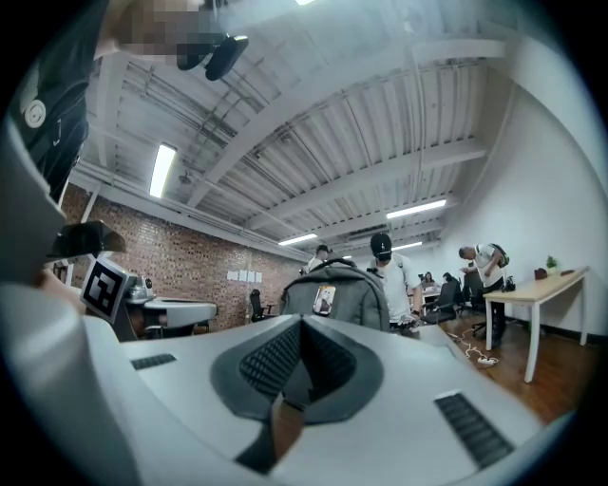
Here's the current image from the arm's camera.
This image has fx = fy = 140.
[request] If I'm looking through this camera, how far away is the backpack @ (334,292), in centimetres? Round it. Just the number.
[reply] 35
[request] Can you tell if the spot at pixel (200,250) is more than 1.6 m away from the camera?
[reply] Yes
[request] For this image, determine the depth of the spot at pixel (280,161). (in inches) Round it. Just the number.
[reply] 82
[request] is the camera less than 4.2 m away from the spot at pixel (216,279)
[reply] Yes
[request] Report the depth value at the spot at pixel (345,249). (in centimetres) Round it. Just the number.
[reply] 514
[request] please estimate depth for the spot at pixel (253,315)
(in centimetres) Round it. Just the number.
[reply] 323
